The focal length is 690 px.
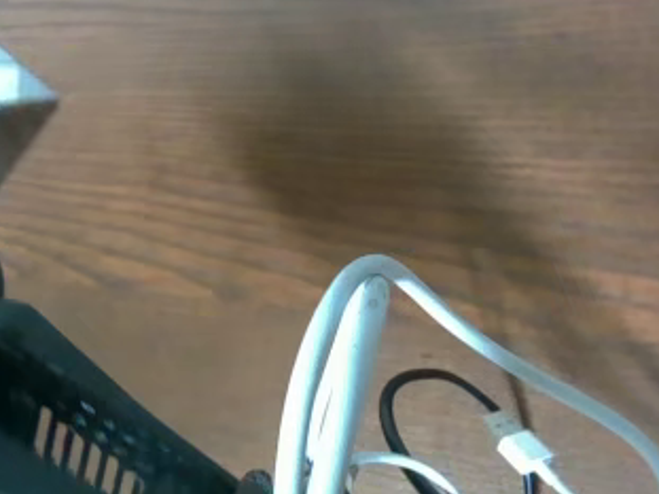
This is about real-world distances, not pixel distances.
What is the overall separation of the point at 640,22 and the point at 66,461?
340 mm

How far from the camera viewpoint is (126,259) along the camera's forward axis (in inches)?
16.79

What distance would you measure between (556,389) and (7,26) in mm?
490

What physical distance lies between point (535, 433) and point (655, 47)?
198mm

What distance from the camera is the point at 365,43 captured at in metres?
0.416

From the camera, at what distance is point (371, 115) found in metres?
0.398

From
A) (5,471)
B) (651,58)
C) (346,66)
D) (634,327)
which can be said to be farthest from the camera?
(346,66)

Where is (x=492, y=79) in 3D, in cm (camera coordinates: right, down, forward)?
(8.6, -8.9, 37.9)

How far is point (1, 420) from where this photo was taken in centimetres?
15.6

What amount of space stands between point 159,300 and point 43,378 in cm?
25.7

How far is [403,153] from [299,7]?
0.130 metres

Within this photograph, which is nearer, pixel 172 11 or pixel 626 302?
pixel 626 302

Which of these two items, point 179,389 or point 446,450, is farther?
point 179,389

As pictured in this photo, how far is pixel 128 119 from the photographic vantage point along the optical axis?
1.523ft

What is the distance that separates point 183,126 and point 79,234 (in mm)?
99

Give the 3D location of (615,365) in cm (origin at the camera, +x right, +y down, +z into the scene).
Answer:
(12.6, 5.3, 31.4)

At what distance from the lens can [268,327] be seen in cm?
37.8

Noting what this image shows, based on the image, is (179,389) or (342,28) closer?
(179,389)

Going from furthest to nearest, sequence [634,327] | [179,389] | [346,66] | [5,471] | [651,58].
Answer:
[346,66] → [179,389] → [651,58] → [634,327] → [5,471]

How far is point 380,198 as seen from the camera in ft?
1.246

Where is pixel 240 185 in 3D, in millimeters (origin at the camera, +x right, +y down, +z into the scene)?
(-54, -37, 414)

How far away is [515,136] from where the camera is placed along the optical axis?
36.5 cm

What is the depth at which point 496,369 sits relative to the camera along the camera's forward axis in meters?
0.330
